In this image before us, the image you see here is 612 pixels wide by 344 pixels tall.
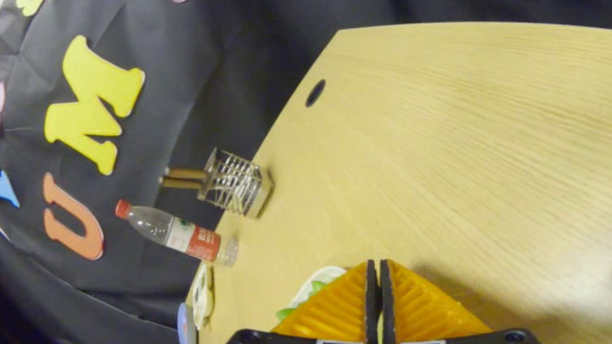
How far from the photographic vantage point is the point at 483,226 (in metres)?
0.136

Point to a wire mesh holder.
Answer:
(235, 181)

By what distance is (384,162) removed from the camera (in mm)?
241

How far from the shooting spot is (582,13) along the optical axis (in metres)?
0.297

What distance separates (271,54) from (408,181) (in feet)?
2.112

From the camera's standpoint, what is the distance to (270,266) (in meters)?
0.355

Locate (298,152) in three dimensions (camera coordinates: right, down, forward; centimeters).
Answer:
(-1.2, -3.3, 43.6)

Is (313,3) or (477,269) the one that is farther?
(313,3)

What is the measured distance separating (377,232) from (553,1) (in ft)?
2.144

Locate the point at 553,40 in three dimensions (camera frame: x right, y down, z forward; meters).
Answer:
(0.161, -0.100, 0.124)

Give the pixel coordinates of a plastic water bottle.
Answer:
(173,232)

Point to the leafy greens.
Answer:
(314,288)

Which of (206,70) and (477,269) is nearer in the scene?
(477,269)

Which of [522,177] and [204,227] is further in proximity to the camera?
[204,227]

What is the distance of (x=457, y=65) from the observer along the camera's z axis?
0.207 meters

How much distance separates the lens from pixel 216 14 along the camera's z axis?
63.3 centimetres

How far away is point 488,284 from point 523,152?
0.286ft

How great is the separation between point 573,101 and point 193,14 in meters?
0.803

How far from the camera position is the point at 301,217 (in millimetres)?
332

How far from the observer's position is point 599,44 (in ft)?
0.293

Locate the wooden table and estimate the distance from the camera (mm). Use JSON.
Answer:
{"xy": [529, 148], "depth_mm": 125}
